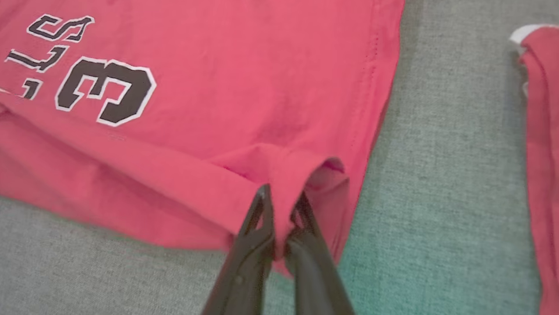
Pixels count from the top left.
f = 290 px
- the surface at (345, 134) camera depth: 13.7 cm
- real distance the surface at (43, 308) to the surface at (206, 80): 16.2 cm
- the surface at (327, 104) or the surface at (206, 80) nearer camera: the surface at (327, 104)
- Distance (the surface at (435, 175), the surface at (256, 98)): 9.5 cm
- the surface at (435, 175) distance from viewpoint: 12.8 cm
- closer to viewer the surface at (524, 202) vs the surface at (256, 98): the surface at (524, 202)
- the surface at (43, 308) z-depth: 15.5 cm
- Distance (the surface at (345, 134), the surface at (524, 202)): 8.0 cm
